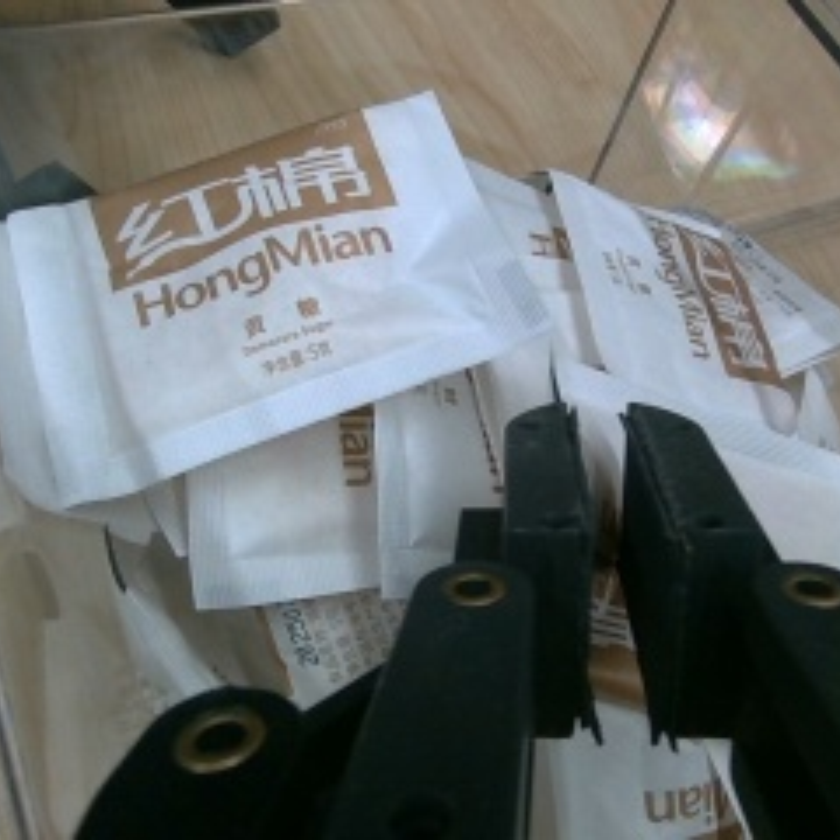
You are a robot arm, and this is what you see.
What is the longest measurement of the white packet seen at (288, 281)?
6.7 centimetres.
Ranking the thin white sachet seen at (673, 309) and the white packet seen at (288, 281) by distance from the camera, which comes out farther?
The thin white sachet.
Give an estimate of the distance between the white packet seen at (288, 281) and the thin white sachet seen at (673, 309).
7.3 centimetres.
